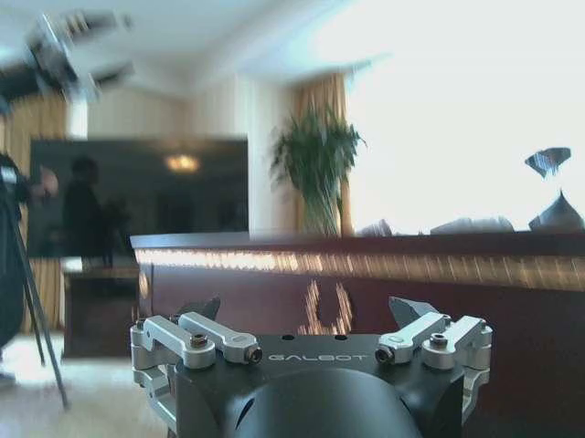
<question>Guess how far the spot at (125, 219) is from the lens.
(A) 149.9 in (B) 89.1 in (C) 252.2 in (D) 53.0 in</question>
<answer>B</answer>
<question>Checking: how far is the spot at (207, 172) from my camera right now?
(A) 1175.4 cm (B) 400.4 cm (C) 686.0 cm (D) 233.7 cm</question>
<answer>D</answer>
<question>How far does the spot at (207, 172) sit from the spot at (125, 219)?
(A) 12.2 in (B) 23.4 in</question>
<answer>B</answer>
